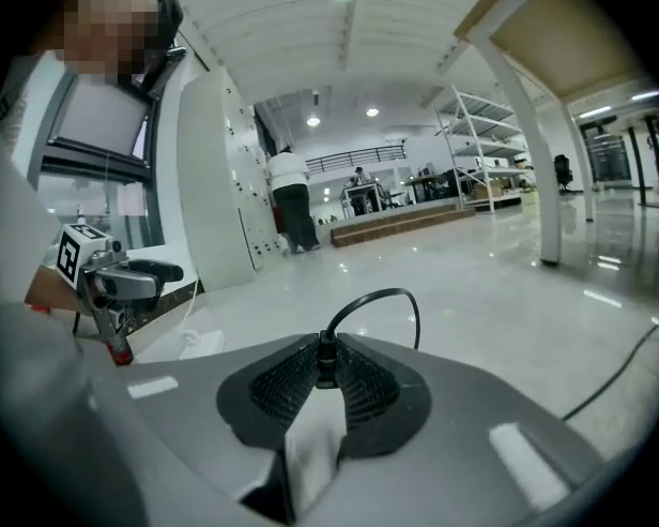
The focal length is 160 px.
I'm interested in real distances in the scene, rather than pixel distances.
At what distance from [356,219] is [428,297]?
1.895 meters

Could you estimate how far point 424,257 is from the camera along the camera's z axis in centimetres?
60.2

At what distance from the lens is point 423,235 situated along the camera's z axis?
1.117 metres

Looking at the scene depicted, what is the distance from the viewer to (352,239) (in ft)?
4.959

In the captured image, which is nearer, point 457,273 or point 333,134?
point 457,273

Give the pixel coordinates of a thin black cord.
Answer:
(387, 292)

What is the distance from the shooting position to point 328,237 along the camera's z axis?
2.153 meters

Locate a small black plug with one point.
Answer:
(323,362)

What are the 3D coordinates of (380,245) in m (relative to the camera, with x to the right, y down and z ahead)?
(0.365, -0.126, 1.118)

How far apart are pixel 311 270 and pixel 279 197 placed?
1.294 m

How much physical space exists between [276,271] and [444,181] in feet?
17.401

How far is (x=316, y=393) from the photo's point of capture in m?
0.181

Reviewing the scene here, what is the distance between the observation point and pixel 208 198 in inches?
32.34

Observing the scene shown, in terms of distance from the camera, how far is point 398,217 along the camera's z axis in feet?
5.788

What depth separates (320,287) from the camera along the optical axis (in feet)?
1.876

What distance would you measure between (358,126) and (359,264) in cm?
727.2

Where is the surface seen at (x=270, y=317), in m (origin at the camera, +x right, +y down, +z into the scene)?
(-0.166, 0.152, 0.425)

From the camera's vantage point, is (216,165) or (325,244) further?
(325,244)

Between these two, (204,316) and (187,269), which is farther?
(187,269)
